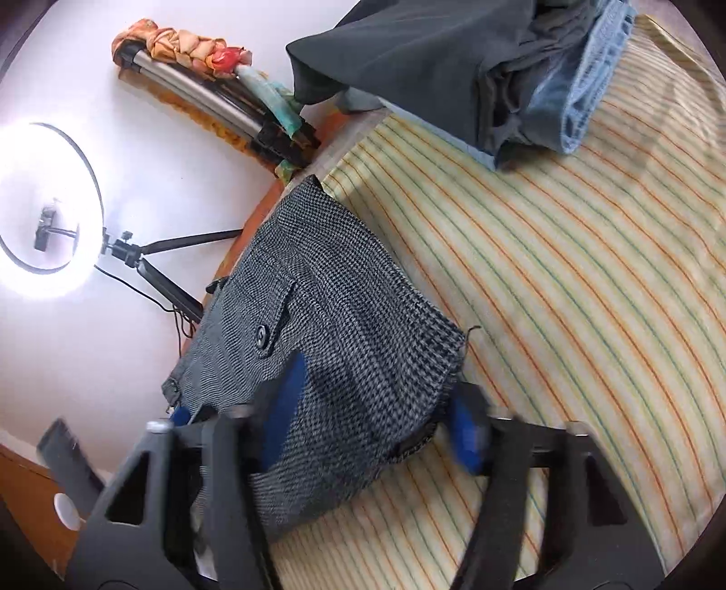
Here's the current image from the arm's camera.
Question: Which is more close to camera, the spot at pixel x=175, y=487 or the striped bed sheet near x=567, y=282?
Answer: The spot at pixel x=175, y=487

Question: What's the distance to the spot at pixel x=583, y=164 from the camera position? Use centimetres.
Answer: 8.7 centimetres

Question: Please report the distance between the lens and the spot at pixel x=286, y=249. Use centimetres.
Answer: 18.5 centimetres

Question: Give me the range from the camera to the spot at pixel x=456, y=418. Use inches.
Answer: 3.2 inches

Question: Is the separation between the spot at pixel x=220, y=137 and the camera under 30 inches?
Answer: Yep

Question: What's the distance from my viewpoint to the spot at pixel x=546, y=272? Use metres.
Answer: 0.092 metres

